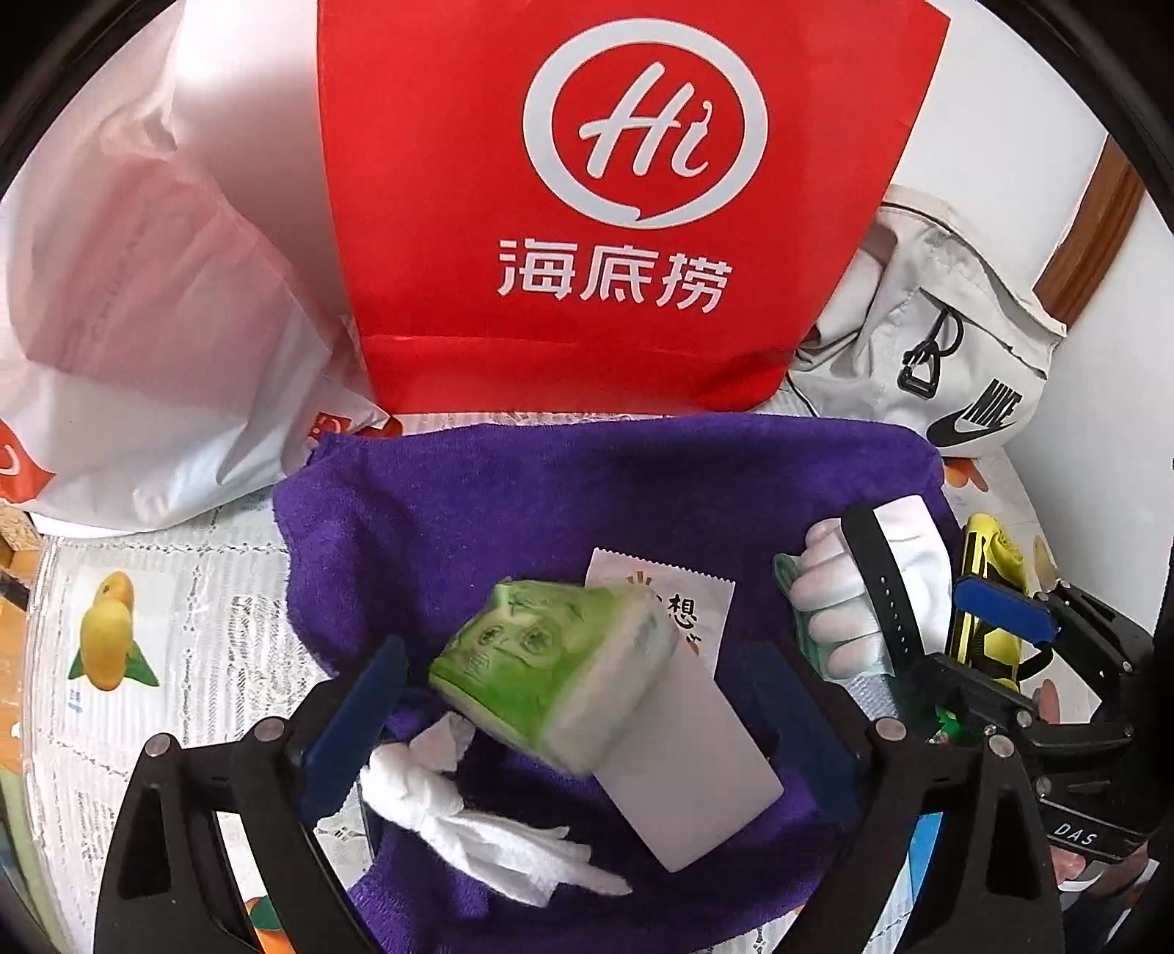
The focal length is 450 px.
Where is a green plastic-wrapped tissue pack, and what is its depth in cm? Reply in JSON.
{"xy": [557, 668], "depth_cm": 11.5}
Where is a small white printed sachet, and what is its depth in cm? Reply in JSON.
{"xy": [684, 594], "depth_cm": 18.9}
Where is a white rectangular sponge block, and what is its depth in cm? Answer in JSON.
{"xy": [690, 770], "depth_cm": 12.5}
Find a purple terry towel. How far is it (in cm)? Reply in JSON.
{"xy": [588, 483], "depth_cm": 20.1}
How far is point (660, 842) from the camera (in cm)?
11.6
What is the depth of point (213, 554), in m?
0.165
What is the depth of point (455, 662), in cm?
12.2
